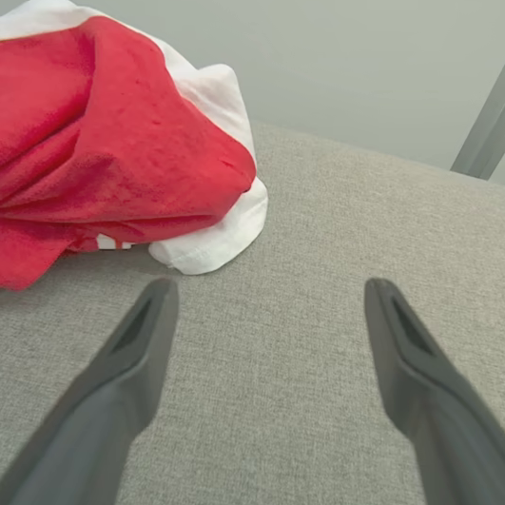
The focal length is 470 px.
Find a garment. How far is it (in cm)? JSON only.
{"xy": [29, 144], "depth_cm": 20.4}
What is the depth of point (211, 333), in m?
0.24
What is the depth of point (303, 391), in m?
0.23
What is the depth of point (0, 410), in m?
0.20
